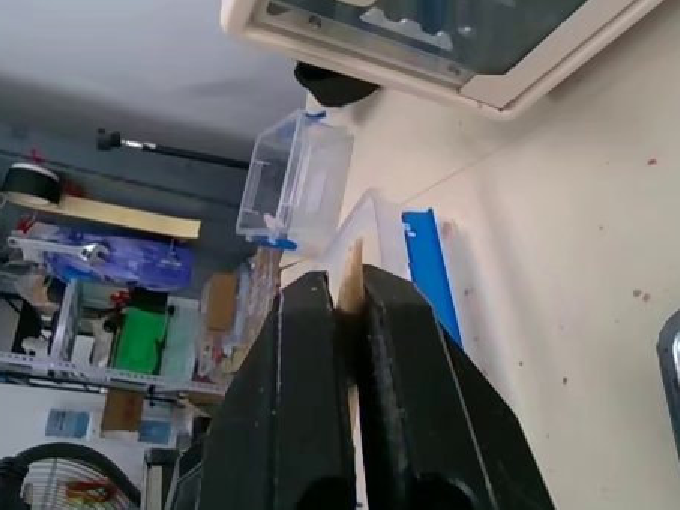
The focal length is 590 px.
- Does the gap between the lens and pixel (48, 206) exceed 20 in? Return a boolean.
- true
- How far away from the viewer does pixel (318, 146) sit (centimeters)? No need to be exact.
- Its depth is about 63 cm.
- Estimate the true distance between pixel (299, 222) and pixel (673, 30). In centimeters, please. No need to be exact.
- 42 cm or so.
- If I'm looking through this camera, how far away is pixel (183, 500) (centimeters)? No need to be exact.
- About 20 cm from the camera.
